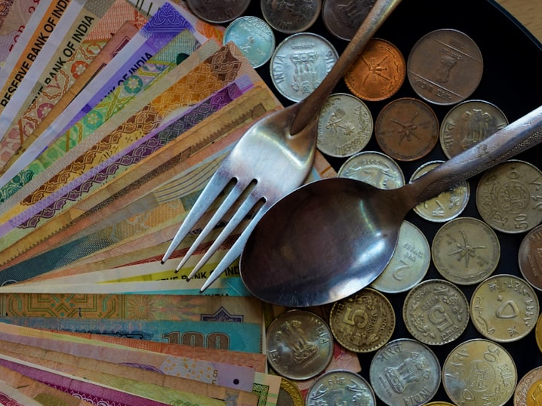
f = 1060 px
Q: The silver coin near (404, 373) from the coin near (479, 375), distance, in cm?
A: They're about 2.6cm apart.
